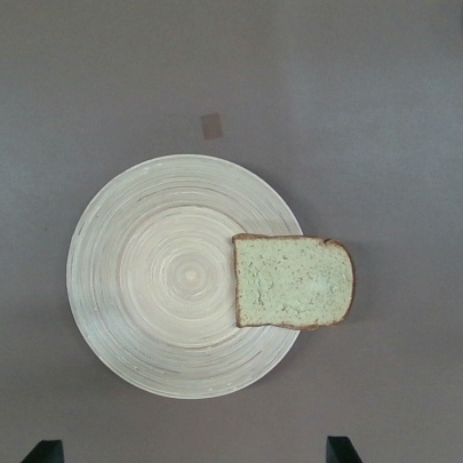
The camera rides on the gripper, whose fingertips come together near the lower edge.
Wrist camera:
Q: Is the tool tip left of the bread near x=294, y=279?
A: Yes
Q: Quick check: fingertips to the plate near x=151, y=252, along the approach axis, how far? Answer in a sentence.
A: The fingertips would draw even with the plate near x=151, y=252 after a forward move of 16.2 in.
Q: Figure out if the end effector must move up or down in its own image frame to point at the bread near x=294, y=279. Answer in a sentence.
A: Seen from the hand camera, aiming at the bread near x=294, y=279 calls for a shift up.
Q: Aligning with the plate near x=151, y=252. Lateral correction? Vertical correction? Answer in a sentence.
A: The horizontal and vertical correction to target the plate near x=151, y=252 is 3.3 in to the left and 2.4 in up.
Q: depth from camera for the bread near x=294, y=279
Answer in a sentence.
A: The bread near x=294, y=279 appears at a camera distance of 20.8 in.
